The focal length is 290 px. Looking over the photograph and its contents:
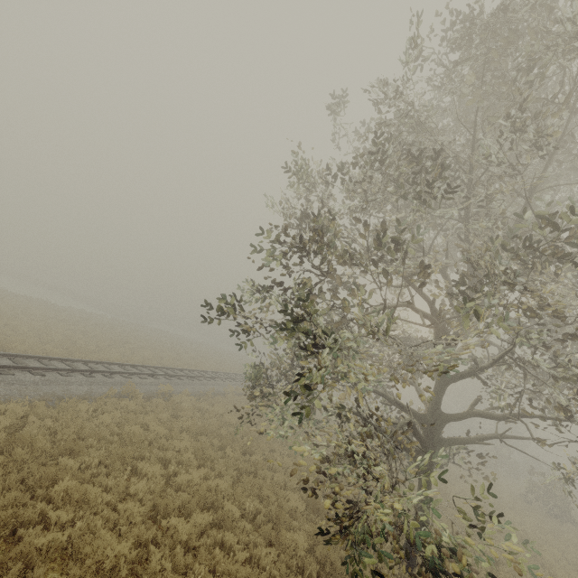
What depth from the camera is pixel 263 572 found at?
6.23 m

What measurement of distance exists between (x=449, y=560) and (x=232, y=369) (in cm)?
3170

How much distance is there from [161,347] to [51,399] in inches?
877

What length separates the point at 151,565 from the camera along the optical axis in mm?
5418

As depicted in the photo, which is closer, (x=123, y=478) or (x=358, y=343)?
(x=358, y=343)

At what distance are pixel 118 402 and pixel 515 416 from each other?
14.9 meters

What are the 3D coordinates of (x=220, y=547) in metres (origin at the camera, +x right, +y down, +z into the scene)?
(-1.65, 6.26, 6.99)

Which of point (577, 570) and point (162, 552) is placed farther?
point (577, 570)

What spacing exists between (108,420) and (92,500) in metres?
4.34

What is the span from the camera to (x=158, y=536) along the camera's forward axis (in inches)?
249

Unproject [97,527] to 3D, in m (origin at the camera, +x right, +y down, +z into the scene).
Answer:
(-3.93, 4.92, 5.95)

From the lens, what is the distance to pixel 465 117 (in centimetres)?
929

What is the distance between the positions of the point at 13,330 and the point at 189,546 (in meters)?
18.8

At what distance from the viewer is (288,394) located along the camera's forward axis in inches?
210

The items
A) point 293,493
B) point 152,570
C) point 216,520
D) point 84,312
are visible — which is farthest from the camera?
point 84,312

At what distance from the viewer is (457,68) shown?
23.7 feet

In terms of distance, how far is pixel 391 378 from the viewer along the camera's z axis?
16.2 ft

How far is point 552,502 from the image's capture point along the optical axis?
64.6 feet

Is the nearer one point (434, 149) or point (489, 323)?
point (489, 323)

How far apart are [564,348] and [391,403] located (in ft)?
17.6

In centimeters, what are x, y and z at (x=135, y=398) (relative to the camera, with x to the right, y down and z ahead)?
(-727, 521, 1372)

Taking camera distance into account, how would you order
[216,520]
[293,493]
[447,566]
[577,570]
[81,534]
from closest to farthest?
1. [447,566]
2. [81,534]
3. [216,520]
4. [293,493]
5. [577,570]

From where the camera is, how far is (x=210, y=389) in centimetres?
1952
